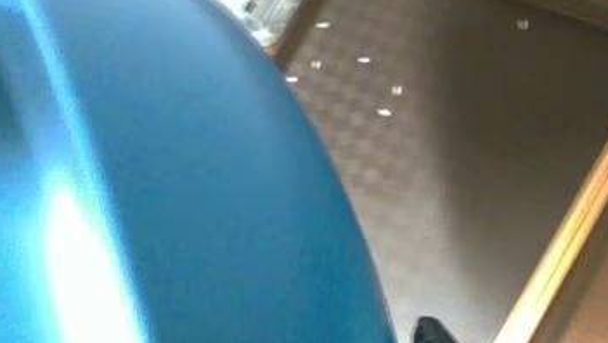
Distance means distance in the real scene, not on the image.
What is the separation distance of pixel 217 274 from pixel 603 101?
377 millimetres

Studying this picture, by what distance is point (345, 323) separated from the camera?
78mm

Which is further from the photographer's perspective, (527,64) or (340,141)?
(340,141)

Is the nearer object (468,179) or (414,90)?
(468,179)

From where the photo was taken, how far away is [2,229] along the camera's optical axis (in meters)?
0.199

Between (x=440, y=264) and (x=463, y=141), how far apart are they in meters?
0.091

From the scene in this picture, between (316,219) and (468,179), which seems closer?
(316,219)

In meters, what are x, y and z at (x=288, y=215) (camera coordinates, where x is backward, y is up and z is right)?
(-0.079, -0.006, -0.002)

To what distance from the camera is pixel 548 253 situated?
0.367 metres

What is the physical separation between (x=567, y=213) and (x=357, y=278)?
12.92 inches

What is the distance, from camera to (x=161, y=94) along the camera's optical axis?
0.077 m

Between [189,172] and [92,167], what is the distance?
0.012 meters

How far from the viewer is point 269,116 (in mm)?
87

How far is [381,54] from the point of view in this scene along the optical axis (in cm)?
45.5

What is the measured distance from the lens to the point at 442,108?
1.386 feet

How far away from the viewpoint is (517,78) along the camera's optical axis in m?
0.402

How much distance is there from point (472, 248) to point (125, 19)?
1.146ft

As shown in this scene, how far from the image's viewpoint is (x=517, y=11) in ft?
1.354

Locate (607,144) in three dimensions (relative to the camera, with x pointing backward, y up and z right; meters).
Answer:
(-0.365, 0.018, 0.204)

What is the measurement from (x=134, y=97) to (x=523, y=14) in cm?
40.0

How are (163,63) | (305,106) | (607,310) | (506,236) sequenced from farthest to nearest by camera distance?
(305,106) → (506,236) → (607,310) → (163,63)

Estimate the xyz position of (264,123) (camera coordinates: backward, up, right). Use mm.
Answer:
(-85, 7, -6)

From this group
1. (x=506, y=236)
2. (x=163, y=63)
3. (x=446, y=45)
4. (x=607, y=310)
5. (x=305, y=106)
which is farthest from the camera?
(x=305, y=106)
